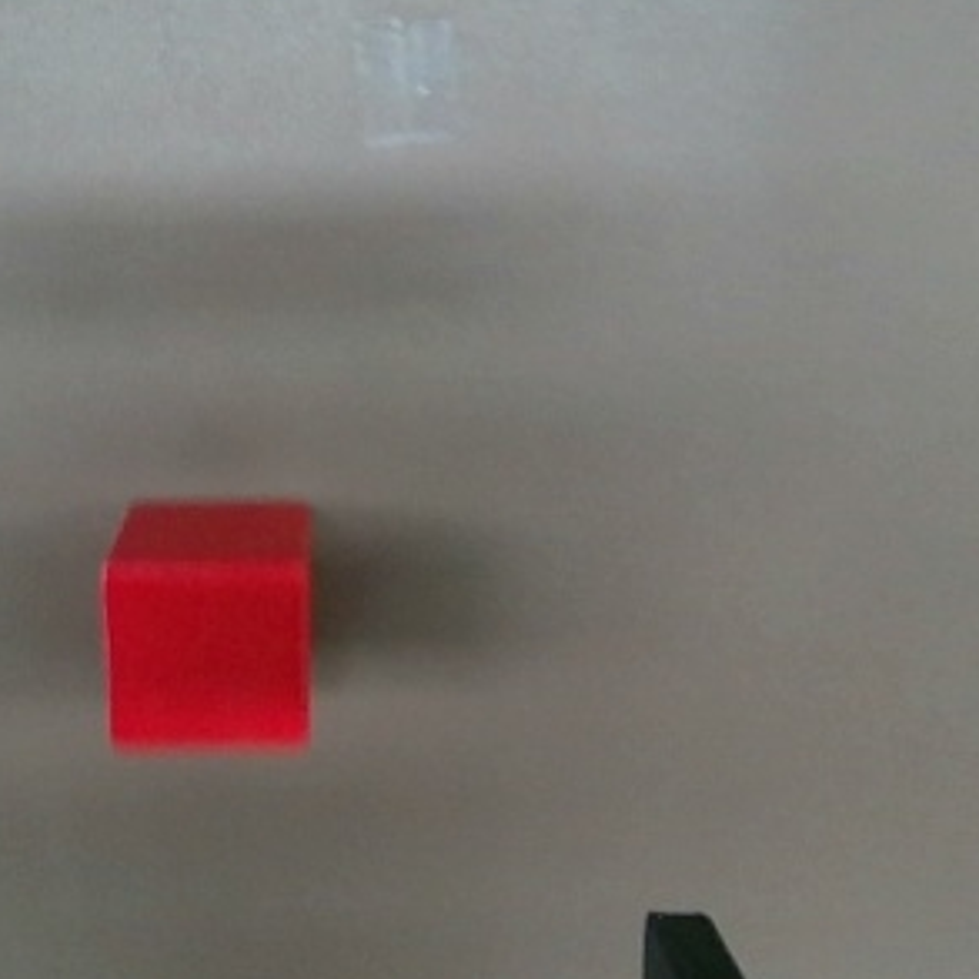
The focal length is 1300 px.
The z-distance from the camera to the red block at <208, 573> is 30.8 cm.
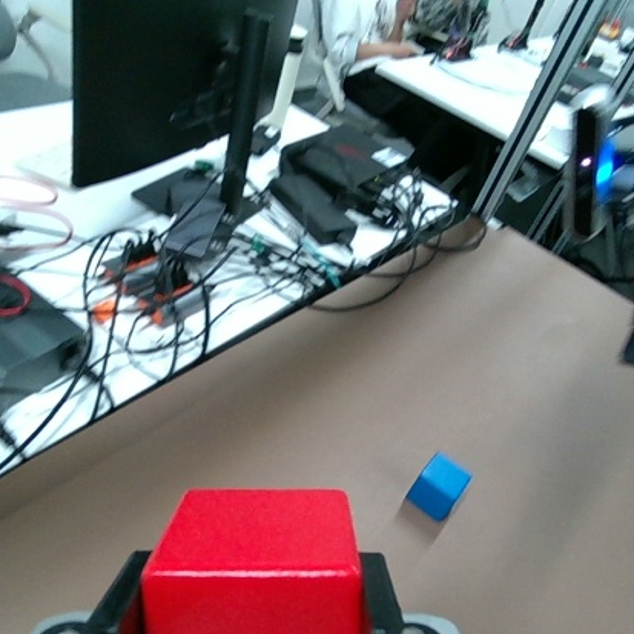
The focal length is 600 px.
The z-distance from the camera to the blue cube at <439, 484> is 68.5 cm.
